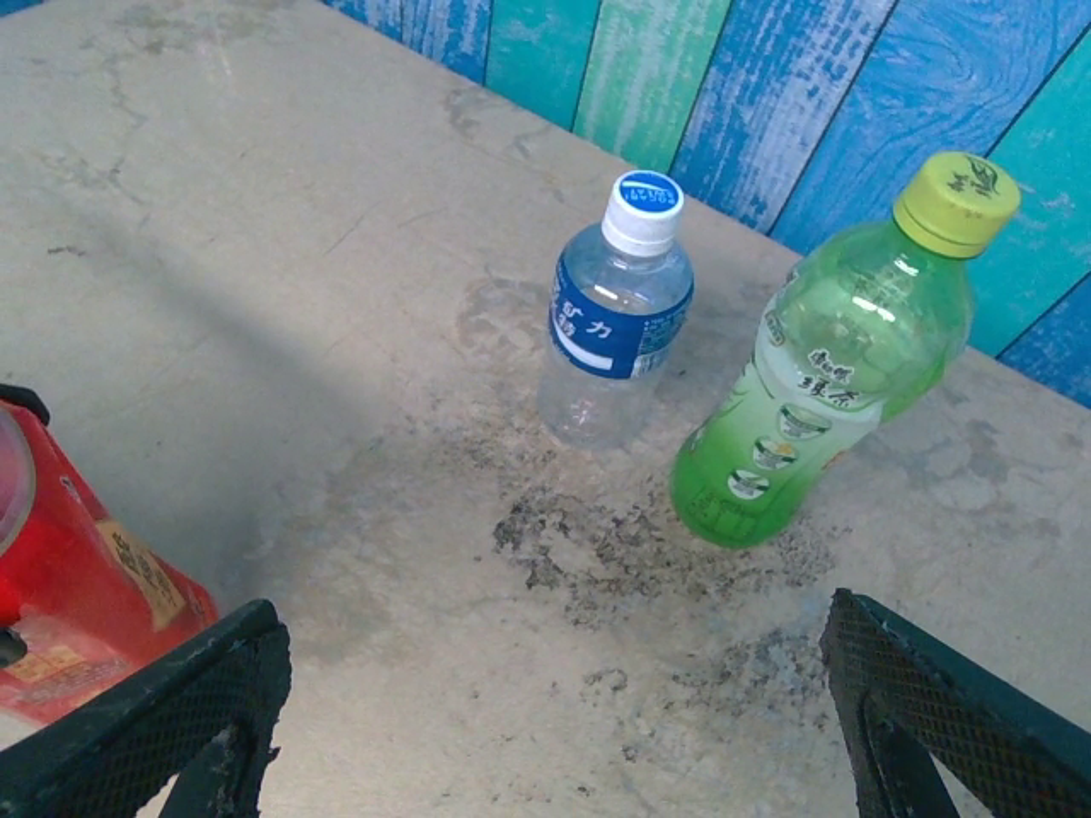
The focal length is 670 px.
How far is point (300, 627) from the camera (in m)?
0.310
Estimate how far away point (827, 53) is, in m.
0.429
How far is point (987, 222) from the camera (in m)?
0.193
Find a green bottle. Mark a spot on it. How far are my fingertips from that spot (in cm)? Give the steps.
Where the fingertips would meet: at (556, 632), depth ≈ 9.6 cm
Green bottle: at (819, 384), depth ≈ 24.0 cm
Forward = object depth − fingertip depth = 24.0 − 9.6 = 14.4 cm
Right of the fingertips ≈ 9.7 cm
Down from the fingertips ≈ -4.0 cm
Straight-line distance = √(forward² + right² + down²) = √(14.4² + 9.7² + (-4.0)²) = 17.8 cm
